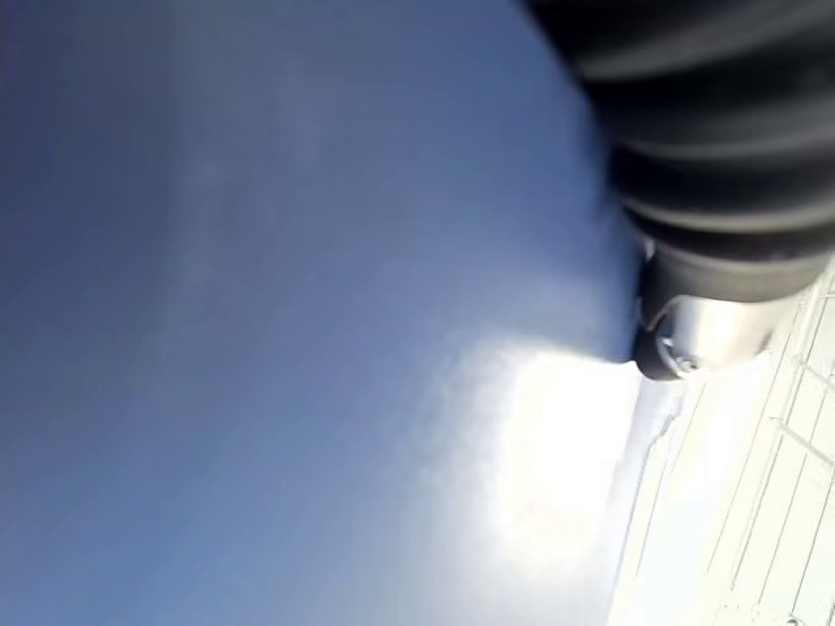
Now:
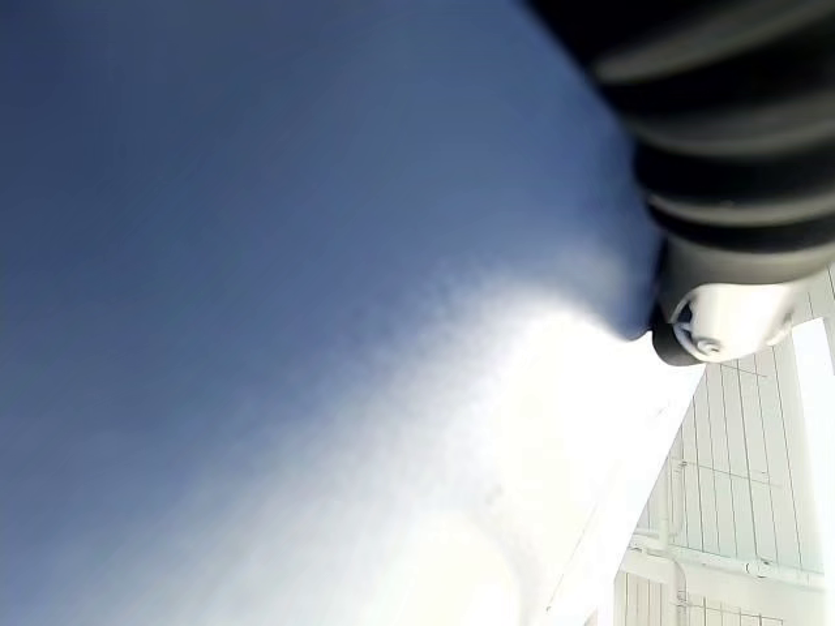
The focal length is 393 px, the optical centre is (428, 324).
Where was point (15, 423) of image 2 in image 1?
out of view
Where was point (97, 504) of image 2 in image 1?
out of view
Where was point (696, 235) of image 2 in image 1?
on the gripper
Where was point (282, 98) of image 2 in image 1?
out of view
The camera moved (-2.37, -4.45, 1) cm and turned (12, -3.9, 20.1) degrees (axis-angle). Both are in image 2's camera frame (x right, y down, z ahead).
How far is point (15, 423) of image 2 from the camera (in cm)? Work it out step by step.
In image 1: out of view, so can't triangulate
Depth by eye ~ 2.9 cm
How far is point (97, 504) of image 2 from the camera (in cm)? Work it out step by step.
In image 1: out of view, so can't triangulate
Depth by eye ~ 3.2 cm
